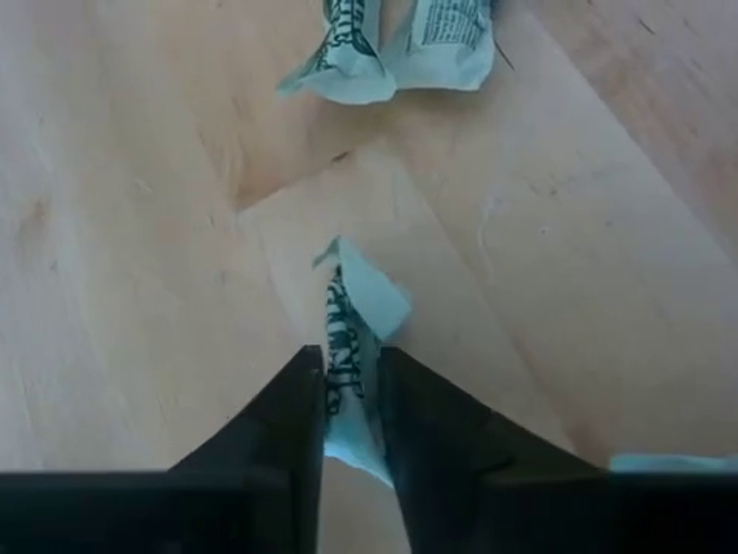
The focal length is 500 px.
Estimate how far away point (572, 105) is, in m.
0.115
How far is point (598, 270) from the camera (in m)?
0.106
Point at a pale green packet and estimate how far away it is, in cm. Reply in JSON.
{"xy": [437, 54], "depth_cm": 11.8}
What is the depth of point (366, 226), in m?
0.120
